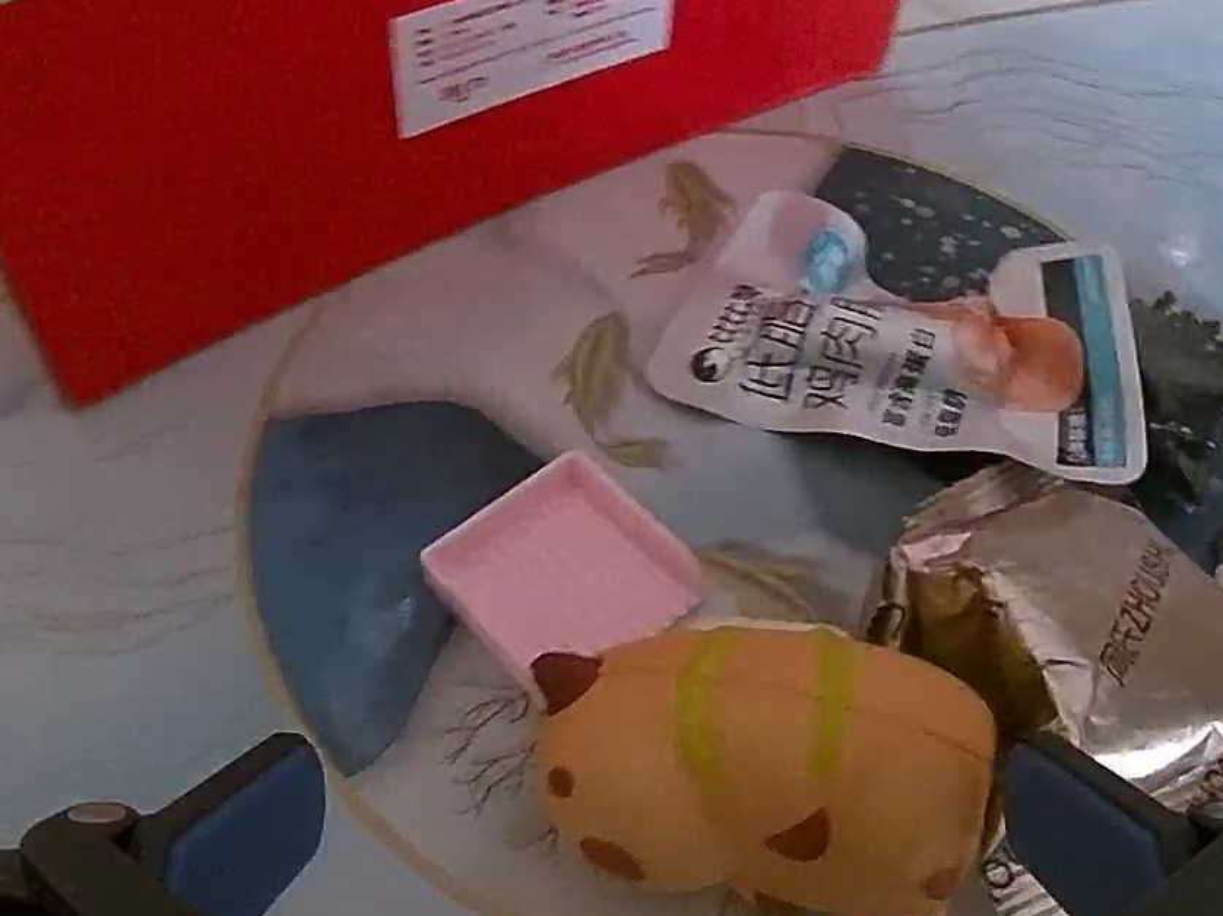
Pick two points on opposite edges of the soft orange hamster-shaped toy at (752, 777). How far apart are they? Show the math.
True span ≈ 4.2 cm
Edge pixels: (729, 885), (786, 625)
Span in pixels = √((786 − 729)² + (885 − 625)²) = 266 px
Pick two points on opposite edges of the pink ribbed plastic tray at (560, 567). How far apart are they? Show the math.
True span ≈ 4.4 cm
Edge pixels: (477, 634), (651, 516)
Span in pixels = √((651 − 477)² + (634 − 516)²) = 210 px
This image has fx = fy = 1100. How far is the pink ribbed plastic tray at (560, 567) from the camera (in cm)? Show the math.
Depth = focal length × true span / span in pixels = 1100 × 4.4 / 210 = 23.0 cm
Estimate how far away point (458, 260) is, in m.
0.285
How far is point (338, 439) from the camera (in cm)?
24.7
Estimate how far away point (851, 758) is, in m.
0.156
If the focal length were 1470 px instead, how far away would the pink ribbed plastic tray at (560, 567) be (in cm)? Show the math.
Depth = focal length × true span / span in pixels = 1470 × 4.4 / 210 = 30.8 cm
